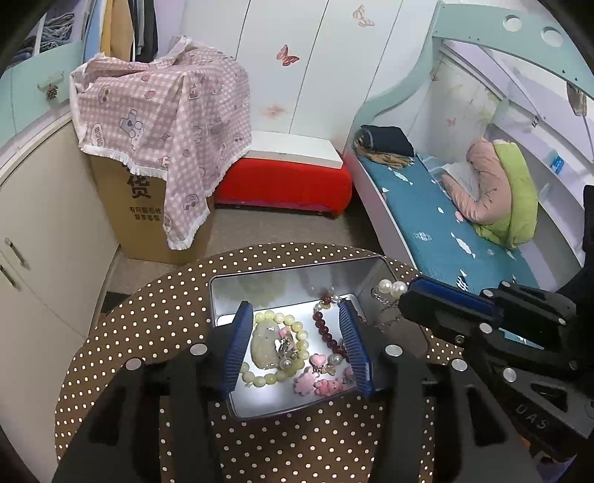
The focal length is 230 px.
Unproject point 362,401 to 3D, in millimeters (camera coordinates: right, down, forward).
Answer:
(59, 137, 167)

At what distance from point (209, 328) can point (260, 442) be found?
0.110m

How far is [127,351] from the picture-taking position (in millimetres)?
149

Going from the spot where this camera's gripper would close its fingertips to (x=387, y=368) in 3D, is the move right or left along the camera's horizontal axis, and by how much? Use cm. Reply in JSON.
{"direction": "right", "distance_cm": 3.2}

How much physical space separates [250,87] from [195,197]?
0.862 metres

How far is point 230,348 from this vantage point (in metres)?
0.079

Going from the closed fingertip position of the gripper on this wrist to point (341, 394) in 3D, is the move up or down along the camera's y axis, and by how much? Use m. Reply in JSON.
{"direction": "down", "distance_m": 0.051}

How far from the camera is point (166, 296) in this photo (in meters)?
0.195

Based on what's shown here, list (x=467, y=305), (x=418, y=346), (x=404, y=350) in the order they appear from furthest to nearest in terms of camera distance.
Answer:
(x=418, y=346) → (x=467, y=305) → (x=404, y=350)

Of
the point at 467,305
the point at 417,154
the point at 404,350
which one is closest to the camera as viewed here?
the point at 404,350

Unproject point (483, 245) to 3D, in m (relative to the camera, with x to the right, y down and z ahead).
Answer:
(1.020, -0.015, 0.955)

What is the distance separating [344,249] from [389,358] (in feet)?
0.725

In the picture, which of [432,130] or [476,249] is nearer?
[476,249]

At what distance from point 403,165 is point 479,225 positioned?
0.596 meters

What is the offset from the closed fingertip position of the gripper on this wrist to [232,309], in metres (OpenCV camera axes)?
(-0.055, 0.017, 0.055)

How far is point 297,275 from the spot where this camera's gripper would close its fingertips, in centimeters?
4.6

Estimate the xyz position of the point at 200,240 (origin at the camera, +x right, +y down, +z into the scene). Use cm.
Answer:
(-46.9, -3.8, 104.0)

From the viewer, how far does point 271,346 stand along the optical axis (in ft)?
0.592

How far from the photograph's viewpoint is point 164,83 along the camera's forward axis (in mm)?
418

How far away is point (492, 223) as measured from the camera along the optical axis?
0.958 meters

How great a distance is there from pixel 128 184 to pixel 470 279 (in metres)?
1.397

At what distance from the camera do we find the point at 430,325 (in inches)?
3.72

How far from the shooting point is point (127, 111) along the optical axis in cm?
43.9

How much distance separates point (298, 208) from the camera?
1365 millimetres

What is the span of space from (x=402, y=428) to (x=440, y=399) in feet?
0.100

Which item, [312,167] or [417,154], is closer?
[312,167]

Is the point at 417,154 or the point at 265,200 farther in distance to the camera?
the point at 417,154
